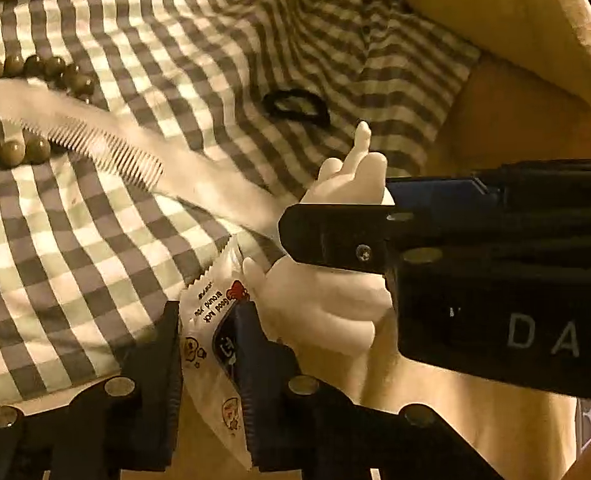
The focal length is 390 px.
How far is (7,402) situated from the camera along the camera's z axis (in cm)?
9.0

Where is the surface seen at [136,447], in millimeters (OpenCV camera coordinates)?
(-29, 42, 63)

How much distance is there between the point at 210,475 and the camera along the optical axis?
0.117 meters

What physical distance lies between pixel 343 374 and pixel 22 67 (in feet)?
0.682

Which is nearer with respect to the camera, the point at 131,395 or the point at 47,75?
the point at 131,395

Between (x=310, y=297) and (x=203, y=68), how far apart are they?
0.131 meters

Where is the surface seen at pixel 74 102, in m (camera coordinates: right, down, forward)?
(-0.098, -0.062, 0.144)

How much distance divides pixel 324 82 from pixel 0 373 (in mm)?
230

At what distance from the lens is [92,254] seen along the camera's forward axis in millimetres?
126

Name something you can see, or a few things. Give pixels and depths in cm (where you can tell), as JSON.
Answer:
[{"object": "bead bracelet", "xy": [12, 151]}, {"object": "sachet", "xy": [216, 344], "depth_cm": 11.9}, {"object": "clear comb", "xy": [97, 138]}]

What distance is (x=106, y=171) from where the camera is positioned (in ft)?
0.464

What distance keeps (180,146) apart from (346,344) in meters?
0.108

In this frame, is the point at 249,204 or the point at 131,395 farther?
the point at 249,204

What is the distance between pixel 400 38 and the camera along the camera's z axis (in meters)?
0.231

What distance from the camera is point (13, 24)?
0.144 meters

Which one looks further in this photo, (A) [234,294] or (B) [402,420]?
(A) [234,294]

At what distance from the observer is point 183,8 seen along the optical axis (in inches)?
8.27

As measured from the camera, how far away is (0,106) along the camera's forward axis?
126mm
